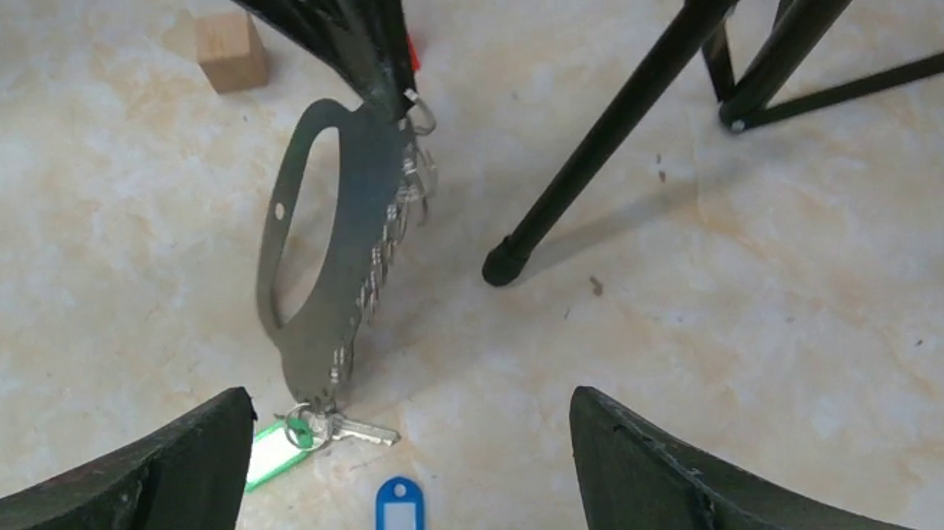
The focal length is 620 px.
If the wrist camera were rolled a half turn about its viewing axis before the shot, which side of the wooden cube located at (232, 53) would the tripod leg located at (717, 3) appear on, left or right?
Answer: left
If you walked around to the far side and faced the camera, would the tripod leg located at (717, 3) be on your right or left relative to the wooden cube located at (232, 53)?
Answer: left
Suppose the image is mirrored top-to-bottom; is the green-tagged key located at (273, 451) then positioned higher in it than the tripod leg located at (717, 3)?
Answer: yes
